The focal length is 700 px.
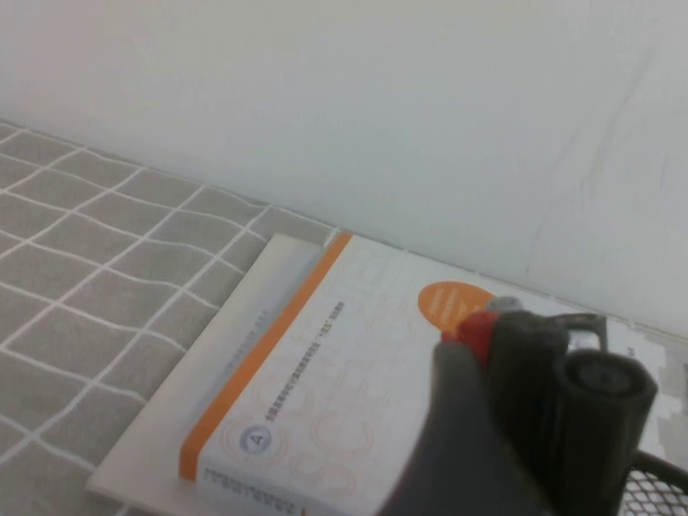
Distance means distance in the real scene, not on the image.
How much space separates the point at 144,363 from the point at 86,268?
86 millimetres

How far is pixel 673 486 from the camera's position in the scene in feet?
0.589

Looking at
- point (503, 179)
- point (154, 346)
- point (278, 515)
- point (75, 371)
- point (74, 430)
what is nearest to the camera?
point (278, 515)

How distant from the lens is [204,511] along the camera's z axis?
0.844 feet

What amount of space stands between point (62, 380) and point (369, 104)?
0.797ft

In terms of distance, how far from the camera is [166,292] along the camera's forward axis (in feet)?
1.229

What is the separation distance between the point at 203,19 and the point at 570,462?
39.3cm

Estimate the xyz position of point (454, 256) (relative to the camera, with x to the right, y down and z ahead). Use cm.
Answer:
(7.4, -0.1, 46.7)

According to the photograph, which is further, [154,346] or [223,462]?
[154,346]

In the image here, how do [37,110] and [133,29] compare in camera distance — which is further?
[37,110]

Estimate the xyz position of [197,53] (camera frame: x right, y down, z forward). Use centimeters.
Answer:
(-9.5, -13.3, 45.7)

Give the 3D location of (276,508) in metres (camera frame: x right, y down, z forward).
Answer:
(-0.025, 0.092, 0.256)

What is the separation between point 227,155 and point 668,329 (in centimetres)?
31.0

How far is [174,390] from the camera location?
0.309m

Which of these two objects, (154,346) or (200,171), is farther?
(200,171)

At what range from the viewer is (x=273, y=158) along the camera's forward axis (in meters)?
0.475

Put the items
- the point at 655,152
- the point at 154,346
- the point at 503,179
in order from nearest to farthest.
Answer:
the point at 154,346 → the point at 655,152 → the point at 503,179

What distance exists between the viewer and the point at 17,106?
520 millimetres

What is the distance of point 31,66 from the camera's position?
501 mm

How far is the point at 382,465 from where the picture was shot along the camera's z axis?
0.882 feet

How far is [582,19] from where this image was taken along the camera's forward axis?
0.380 m

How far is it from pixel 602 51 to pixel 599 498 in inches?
12.44

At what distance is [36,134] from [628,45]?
0.401 meters
